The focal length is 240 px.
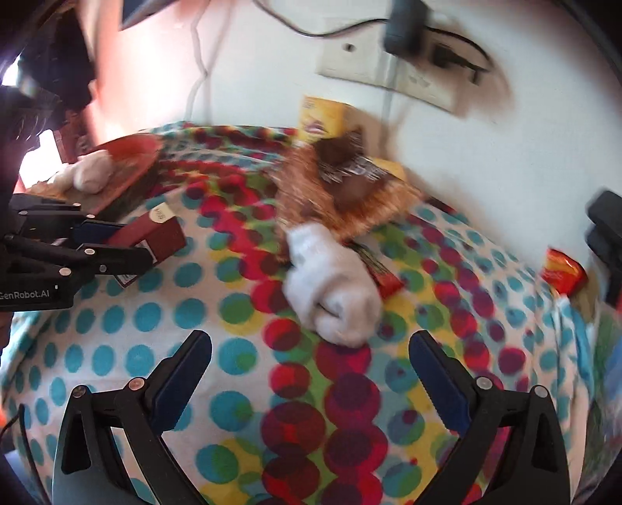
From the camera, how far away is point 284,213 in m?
0.171

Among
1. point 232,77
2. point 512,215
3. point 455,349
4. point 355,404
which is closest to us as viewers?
point 355,404

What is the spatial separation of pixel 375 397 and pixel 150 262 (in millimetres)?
167

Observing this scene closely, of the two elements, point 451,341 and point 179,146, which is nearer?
point 451,341

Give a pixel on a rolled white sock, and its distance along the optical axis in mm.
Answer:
(330, 284), 123 mm

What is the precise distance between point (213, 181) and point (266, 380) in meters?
0.193

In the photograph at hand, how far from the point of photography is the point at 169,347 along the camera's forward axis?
0.126 meters

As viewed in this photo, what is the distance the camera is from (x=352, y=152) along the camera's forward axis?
184mm

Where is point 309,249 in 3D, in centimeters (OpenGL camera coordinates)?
(-0.1, 0.8, -13.8)

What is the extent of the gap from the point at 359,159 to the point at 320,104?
4.24 inches

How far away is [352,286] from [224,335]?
83 mm

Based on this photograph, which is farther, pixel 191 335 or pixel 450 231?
pixel 450 231

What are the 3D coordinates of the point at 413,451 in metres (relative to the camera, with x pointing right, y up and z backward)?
(0.058, -0.107, -0.096)

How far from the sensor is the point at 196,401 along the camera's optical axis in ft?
0.352

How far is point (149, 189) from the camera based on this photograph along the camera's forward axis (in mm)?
227

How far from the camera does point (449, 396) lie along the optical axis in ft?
0.211

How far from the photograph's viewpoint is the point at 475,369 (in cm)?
12.9

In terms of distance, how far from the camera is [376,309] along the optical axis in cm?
12.7
